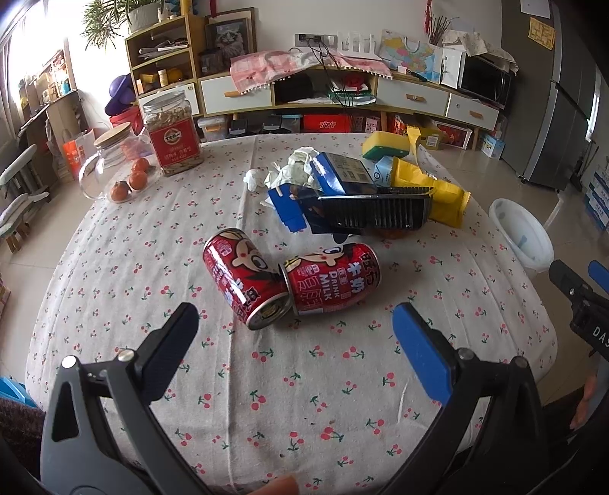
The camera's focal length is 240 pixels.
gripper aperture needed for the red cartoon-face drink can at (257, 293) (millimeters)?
about 45 mm

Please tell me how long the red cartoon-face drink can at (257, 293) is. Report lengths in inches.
about 3.7 in

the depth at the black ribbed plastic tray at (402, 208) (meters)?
about 0.186 m

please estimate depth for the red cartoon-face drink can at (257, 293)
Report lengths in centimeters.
about 17.3 cm

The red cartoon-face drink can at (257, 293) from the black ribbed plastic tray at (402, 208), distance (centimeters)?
about 13.9 cm

